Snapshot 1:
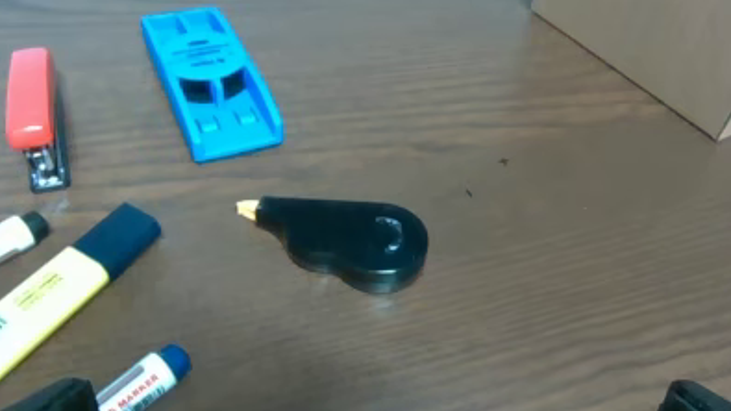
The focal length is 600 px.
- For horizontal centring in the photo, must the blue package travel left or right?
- Right.
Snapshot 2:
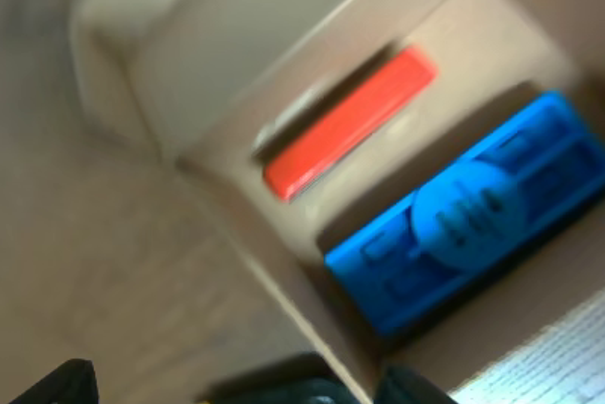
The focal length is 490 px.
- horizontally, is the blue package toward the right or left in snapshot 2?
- Right.
